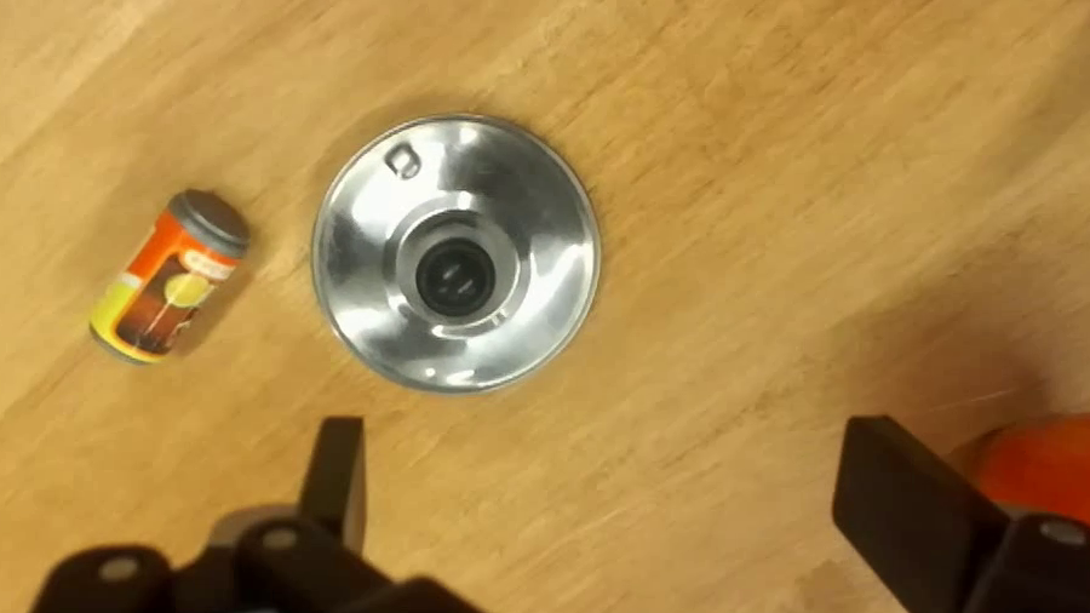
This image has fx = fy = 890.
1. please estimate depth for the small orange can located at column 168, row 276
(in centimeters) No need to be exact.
It's about 27 cm away.
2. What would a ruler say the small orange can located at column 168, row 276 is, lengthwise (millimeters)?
59 mm or so.
